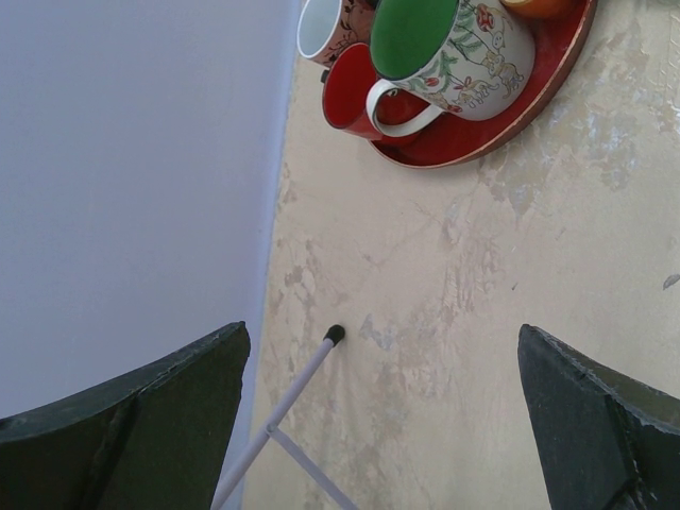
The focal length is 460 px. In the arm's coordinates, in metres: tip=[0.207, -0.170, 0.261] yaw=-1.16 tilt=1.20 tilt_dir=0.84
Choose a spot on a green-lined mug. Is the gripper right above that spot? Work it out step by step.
Green-lined mug: pixel (452, 47)
Going straight down, the gripper lands at: (650, 335)
Error right in the image ~ -0.086 m
Error up in the image ~ 0.212 m
Image right, in the arm's axes = (cos(yaw), sin(yaw)) = (cos(-1.16), sin(-1.16)) = (0.399, -0.917)
Image up, in the arm's axes = (-sin(yaw), cos(yaw)) = (0.917, 0.399)
Move = error right * image right + error up * image up = -0.086 * (0.399, -0.917) + 0.212 * (0.917, 0.399) = (0.160, 0.163) m
New position = tip + move = (0.207, -0.170) + (0.160, 0.163) = (0.367, -0.007) m
Length of the move = sqrt(0.160**2 + 0.163**2) = 0.228 m
Lined up (within 0.02 m)? 0.228 >= 0.02, so no
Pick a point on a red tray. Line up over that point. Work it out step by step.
Red tray: pixel (455, 140)
Going straight down, the gripper lands at: (650, 335)
Error right in the image ~ -0.165 m
Error up in the image ~ 0.192 m
Image right, in the arm's axes = (cos(yaw), sin(yaw)) = (cos(-1.16), sin(-1.16)) = (0.399, -0.917)
Image up, in the arm's axes = (-sin(yaw), cos(yaw)) = (0.917, 0.399)
Move = error right * image right + error up * image up = -0.165 * (0.399, -0.917) + 0.192 * (0.917, 0.399) = (0.110, 0.228) m
New position = tip + move = (0.207, -0.170) + (0.110, 0.228) = (0.317, 0.058) m
Length of the move = sqrt(0.110**2 + 0.228**2) = 0.253 m
Already lined up (within 0.02 m)? 0.253 >= 0.02, so no
